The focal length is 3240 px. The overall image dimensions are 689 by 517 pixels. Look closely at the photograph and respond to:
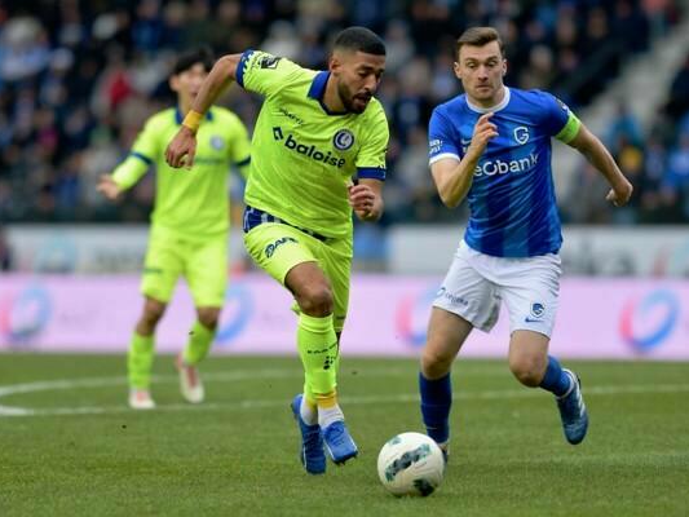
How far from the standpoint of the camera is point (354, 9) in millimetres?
54719

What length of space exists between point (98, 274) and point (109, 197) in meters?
20.8

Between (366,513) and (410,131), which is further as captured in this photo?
(410,131)

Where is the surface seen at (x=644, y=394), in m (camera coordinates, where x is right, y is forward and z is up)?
(2.54, 27.44, -1.16)

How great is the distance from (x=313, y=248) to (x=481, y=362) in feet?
58.6

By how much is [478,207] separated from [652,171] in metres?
24.2

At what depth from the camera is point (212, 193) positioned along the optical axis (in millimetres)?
27365

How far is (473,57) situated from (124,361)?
19262 mm

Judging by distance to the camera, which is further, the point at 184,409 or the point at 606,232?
the point at 606,232

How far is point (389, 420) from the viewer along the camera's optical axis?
23639 mm

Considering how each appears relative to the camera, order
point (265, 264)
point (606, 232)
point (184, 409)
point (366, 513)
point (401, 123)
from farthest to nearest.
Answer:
point (401, 123) > point (606, 232) > point (184, 409) > point (265, 264) > point (366, 513)

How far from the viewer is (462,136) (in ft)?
59.3

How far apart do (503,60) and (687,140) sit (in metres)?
25.0

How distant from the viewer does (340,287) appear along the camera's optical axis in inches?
731

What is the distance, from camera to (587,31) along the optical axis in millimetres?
49640

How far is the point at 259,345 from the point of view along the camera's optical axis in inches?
1566

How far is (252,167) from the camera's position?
18596mm

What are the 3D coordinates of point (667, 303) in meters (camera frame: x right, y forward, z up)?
(3.75, 37.55, -0.52)

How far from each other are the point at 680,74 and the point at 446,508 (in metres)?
32.1

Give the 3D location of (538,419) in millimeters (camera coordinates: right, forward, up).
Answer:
(1420, 23712, -1178)

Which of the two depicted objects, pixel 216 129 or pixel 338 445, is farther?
pixel 216 129

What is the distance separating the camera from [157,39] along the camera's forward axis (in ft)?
186

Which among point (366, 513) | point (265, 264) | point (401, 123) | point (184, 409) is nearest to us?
point (366, 513)
